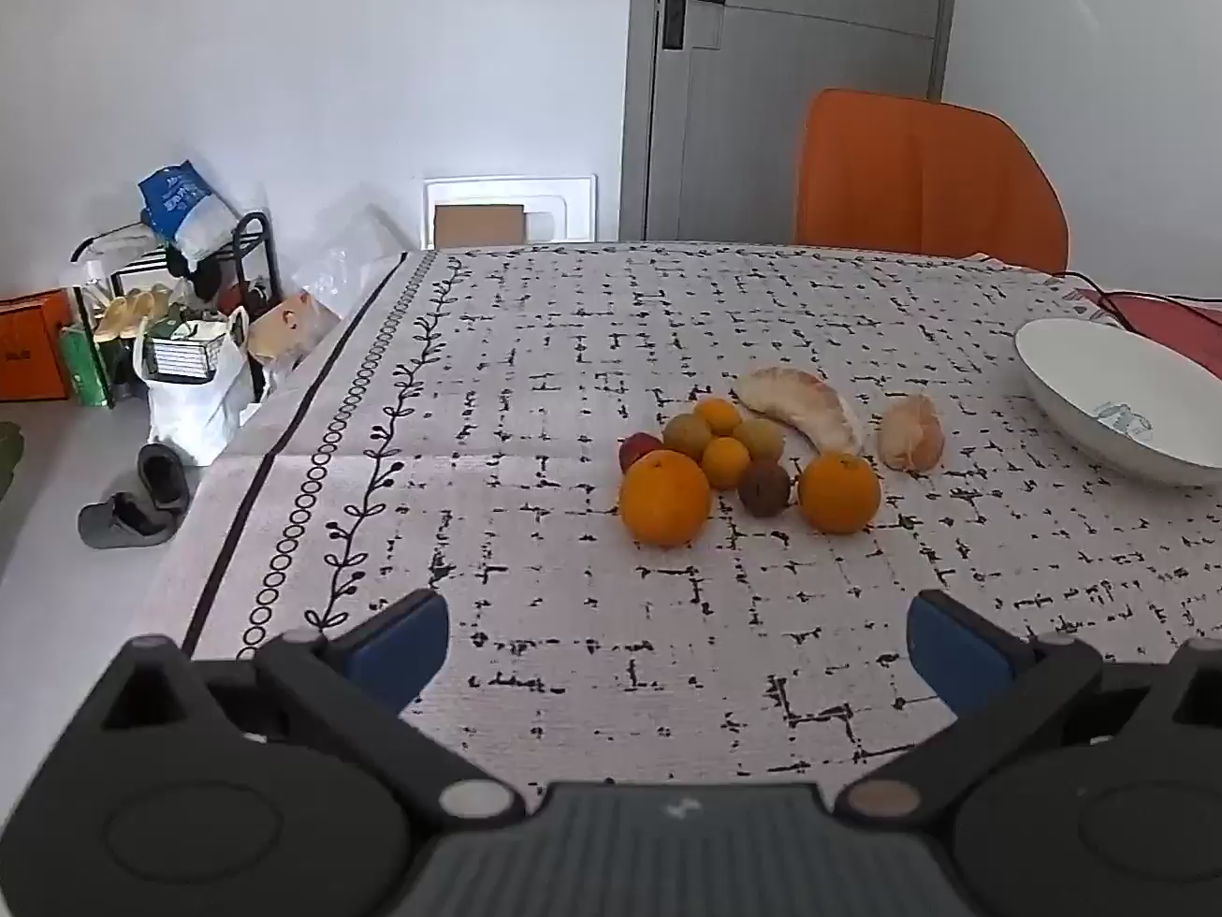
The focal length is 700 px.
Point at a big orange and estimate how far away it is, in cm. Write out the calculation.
Location: (665, 491)
Opposite edges: (655, 545), (675, 451)
Size in pixels = √((675 − 655)² + (545 − 451)²) = 96 px
Real size ≈ 4.3 cm
Depth = focal length × real size / size in pixels = 700 × 4.3 / 96 = 31.4 cm
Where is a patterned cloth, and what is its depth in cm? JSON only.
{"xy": [442, 444], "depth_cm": 35.9}
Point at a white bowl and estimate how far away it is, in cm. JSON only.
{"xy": [1127, 399], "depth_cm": 46.0}
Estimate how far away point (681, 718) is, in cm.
23.3
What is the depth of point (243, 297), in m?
1.59
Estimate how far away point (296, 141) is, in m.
1.58
